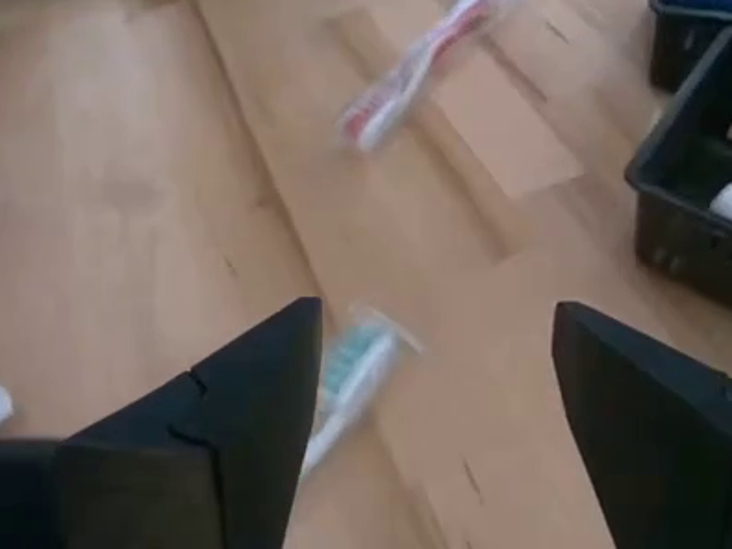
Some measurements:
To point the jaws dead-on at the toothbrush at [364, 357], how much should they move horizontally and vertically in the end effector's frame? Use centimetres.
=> 2.1 left and 6.4 down
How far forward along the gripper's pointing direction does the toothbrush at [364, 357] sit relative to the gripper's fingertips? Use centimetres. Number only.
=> 8.6
